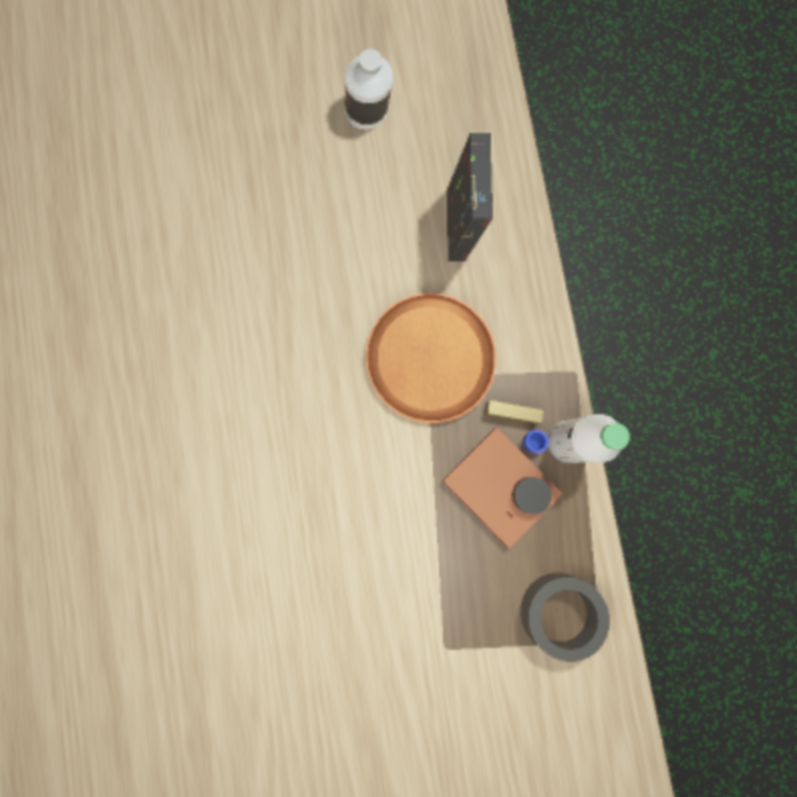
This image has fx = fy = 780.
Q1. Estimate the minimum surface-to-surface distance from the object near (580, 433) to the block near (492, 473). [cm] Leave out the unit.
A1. 3.3

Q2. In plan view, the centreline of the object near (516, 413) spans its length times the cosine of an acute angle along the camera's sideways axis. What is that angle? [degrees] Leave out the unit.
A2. 10

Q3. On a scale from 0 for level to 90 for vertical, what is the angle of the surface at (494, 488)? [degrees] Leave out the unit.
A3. 0

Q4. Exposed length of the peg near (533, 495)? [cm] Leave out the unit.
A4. 2.0

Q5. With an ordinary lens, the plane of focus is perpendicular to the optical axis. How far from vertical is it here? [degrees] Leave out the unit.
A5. 83

